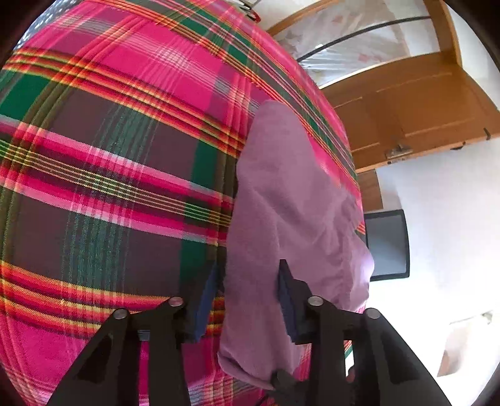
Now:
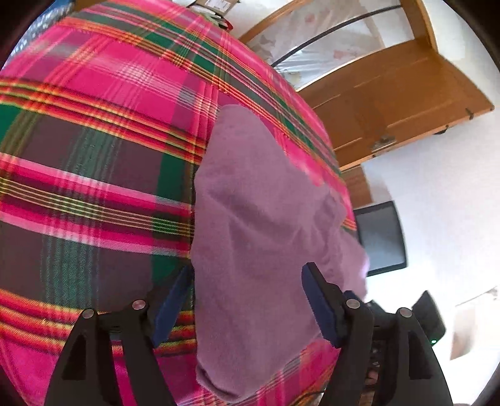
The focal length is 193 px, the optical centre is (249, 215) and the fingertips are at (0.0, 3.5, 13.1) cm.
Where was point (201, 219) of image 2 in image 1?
[240, 210]
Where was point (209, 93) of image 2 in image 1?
[243, 85]
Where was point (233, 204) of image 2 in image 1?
[272, 199]
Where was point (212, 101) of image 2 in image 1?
[245, 93]
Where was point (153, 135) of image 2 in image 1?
[189, 121]
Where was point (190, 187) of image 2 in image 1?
[223, 176]
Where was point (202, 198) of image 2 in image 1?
[244, 191]
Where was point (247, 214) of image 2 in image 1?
[283, 211]
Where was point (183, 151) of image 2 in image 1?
[217, 141]
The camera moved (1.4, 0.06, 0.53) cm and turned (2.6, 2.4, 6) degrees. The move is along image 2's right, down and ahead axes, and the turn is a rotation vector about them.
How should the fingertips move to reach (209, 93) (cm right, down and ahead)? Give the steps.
In image 1: (243, 85)
Lens distortion: too large to triangulate
Depth ≈ 17.5 cm
Right of the camera ≈ -4.3 cm
Down from the camera ≈ -13.1 cm
From the fingertips = (right, down, depth) - fingertips = (-4.3, -13.1, 17.5) - (0.0, 3.5, 13.1) = (-4.3, -16.6, 4.4) cm
If I closed now, would that point be between the fingertips? no
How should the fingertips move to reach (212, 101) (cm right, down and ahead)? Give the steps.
In image 1: (245, 93)
Lens distortion: too large to triangulate
Depth ≈ 17.4 cm
Right of the camera ≈ -3.9 cm
Down from the camera ≈ -11.9 cm
From the fingertips = (right, down, depth) - fingertips = (-3.9, -11.9, 17.4) - (0.0, 3.5, 13.1) = (-3.9, -15.4, 4.3) cm
If I closed now, would that point be between the fingertips? no
